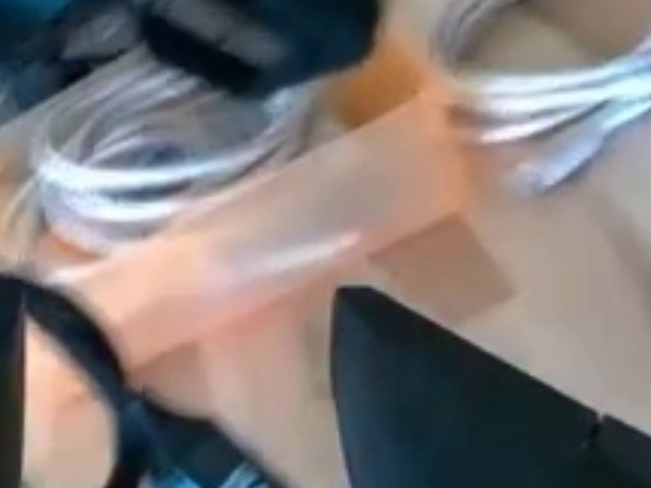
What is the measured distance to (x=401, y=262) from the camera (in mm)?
454

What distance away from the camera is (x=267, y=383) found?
436 millimetres

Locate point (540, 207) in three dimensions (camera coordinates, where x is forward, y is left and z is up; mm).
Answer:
(443, -87, 16)

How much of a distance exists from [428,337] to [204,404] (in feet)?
1.179

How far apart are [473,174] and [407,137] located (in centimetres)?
5.9

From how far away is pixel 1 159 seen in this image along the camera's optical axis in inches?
22.88

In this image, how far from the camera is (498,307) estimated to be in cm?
41.4

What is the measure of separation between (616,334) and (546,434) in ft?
1.042

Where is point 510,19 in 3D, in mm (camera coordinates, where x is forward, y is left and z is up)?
(550, -95, 120)

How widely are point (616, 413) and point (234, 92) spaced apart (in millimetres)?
186

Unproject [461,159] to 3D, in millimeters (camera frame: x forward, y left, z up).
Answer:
(487, -61, 41)

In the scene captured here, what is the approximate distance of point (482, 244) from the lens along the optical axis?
443 mm

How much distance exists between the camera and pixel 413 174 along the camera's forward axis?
44.1cm

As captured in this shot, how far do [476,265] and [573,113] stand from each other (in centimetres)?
8.3

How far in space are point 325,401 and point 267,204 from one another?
0.085m

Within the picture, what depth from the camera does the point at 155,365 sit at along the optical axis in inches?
18.64

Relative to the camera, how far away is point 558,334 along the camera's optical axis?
394 millimetres

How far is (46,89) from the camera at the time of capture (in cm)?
61.9
